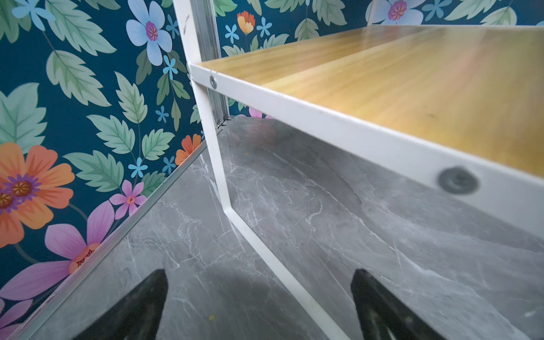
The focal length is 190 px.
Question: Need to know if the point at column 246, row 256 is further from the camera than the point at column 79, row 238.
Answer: no

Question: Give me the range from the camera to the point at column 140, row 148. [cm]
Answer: 32.4 centimetres

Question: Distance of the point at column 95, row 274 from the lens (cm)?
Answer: 19.8 centimetres

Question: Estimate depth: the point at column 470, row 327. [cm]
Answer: 14.9 centimetres

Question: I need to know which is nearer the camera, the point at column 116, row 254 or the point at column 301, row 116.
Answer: the point at column 301, row 116

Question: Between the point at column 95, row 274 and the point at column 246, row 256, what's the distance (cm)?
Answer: 15.8 centimetres

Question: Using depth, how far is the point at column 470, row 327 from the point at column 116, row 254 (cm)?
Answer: 33.4 centimetres

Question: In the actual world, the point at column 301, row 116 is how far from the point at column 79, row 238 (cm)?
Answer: 33.1 centimetres

